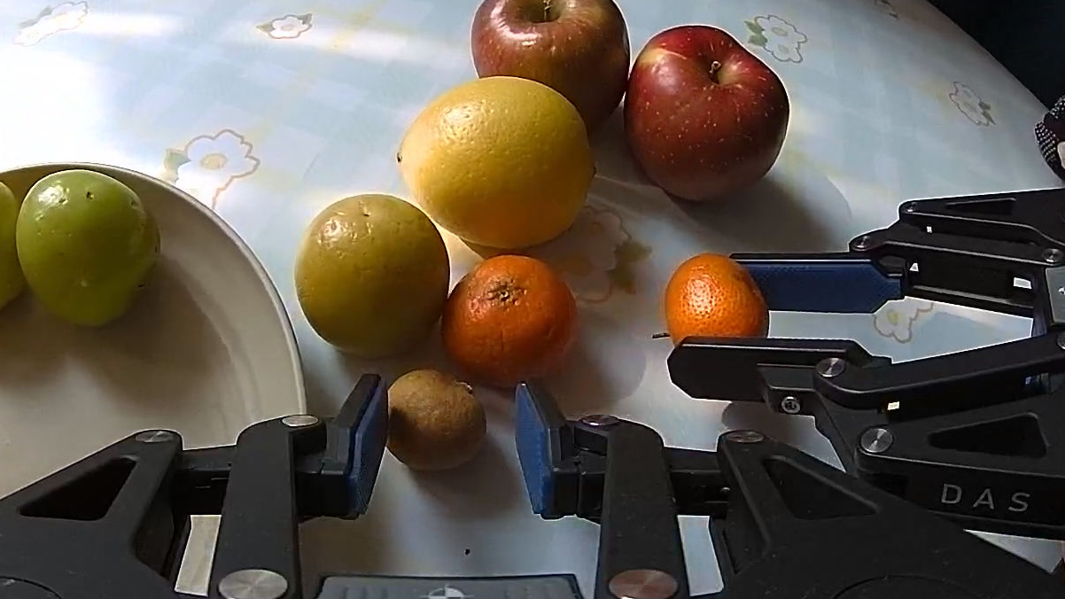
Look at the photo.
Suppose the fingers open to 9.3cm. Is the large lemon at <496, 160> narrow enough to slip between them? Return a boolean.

True

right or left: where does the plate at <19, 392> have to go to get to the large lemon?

Right

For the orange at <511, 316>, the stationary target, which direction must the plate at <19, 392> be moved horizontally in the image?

Right

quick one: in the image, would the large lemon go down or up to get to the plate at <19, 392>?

Down

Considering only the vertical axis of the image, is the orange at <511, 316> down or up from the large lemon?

Down

